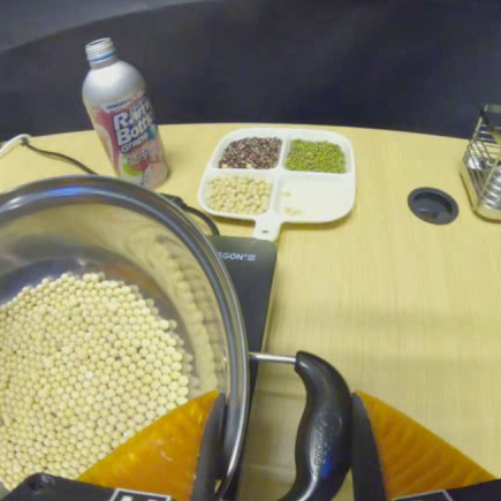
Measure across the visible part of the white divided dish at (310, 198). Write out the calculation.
Actual size ≈ 16.5 cm
Edges: (200, 180), (355, 186)
Size in the image = √((355 - 200)² + (186 - 180)²) = 155 px
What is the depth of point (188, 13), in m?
0.408
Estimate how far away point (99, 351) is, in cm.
20.9
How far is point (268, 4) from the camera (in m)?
0.395
